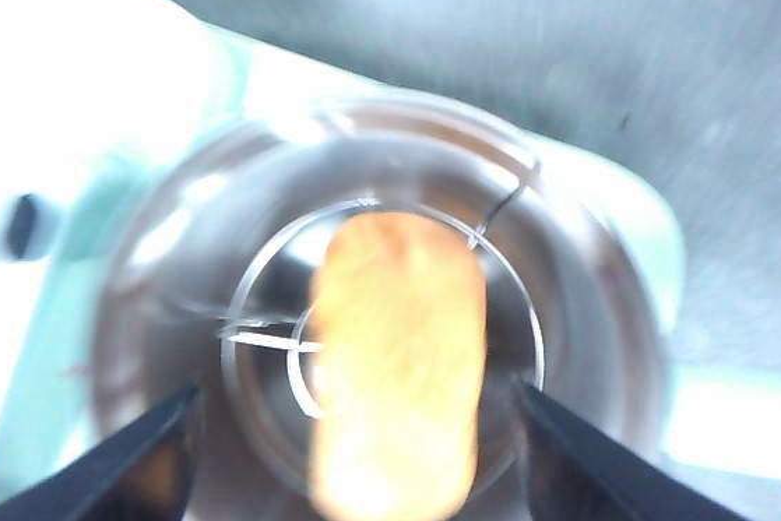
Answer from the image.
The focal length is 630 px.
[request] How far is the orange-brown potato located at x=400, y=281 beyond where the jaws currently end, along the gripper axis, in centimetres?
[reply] Something like 7.2 cm.
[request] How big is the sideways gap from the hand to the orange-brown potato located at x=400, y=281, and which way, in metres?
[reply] Close to 0.013 m right.
